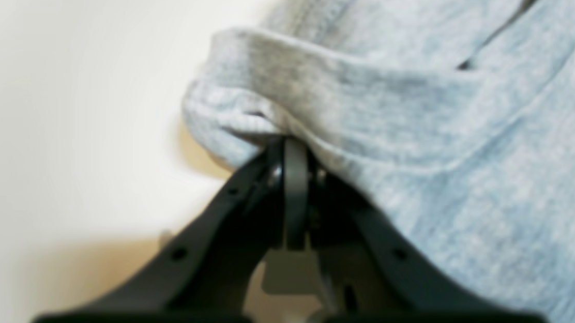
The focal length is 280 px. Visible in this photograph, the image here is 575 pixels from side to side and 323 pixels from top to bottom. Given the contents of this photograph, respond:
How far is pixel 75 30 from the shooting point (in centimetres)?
10.8

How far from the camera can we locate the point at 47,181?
116 mm

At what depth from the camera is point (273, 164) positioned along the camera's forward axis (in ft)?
0.32

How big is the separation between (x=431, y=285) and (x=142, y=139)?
0.359 ft

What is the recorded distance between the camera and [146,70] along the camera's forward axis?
109 mm

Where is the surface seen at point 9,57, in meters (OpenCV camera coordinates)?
(-0.109, -0.041, 0.110)

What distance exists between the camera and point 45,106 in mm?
112

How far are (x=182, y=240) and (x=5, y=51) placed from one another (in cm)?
11.4

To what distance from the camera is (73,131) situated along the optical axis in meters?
0.11

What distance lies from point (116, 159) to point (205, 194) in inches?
1.49

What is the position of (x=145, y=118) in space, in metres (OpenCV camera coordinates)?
(-0.056, -0.017, 0.112)

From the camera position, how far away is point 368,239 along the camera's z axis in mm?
67

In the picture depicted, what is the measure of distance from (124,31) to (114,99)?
0.03m

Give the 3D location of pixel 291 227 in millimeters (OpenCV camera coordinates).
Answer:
(2, 23, 96)

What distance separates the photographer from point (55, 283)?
0.12 meters

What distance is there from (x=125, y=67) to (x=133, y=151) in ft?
0.11

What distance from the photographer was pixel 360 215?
7.6cm

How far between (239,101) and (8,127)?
0.10 metres
